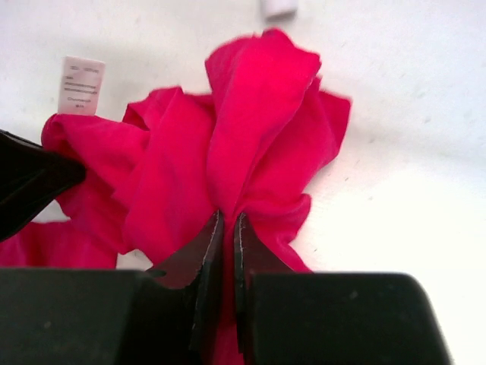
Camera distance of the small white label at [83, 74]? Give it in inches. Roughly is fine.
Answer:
Roughly 8 inches
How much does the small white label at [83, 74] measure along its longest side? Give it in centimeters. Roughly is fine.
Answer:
Roughly 4 centimeters
